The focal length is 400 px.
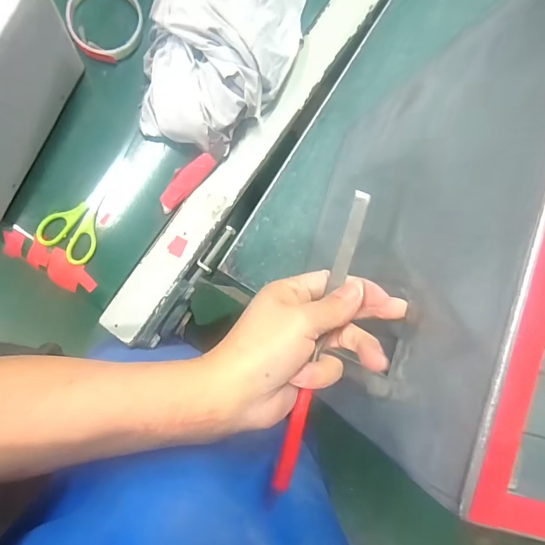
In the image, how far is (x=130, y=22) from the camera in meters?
0.445

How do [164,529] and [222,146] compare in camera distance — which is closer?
[164,529]

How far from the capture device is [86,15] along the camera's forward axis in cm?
43.4

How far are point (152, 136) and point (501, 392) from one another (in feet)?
1.342

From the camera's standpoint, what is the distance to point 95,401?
0.194 m

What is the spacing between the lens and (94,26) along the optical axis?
1.437ft

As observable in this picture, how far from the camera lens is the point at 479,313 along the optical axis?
213mm

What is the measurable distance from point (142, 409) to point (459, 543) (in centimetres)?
145.2

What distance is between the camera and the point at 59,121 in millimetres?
424

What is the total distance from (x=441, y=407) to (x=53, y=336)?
98.5 centimetres

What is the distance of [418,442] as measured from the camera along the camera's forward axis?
22.2 cm

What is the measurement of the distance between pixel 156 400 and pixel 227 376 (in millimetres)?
38

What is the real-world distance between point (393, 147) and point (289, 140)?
16.5 cm

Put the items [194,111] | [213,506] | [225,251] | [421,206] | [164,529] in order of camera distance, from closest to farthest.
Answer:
1. [164,529]
2. [213,506]
3. [421,206]
4. [194,111]
5. [225,251]

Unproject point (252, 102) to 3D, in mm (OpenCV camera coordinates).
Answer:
(-25, -181, 429)

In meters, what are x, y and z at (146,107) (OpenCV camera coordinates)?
(-0.141, -0.181, 0.427)

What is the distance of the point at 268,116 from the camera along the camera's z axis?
0.471m

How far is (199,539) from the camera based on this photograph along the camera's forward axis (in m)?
0.175

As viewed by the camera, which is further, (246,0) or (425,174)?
(246,0)

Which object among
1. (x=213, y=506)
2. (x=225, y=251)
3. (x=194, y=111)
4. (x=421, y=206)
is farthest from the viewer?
(x=225, y=251)

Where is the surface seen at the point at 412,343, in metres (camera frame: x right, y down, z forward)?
(0.082, 0.043, 0.253)

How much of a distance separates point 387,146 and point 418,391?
230mm

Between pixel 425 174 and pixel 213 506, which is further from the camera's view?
pixel 425 174
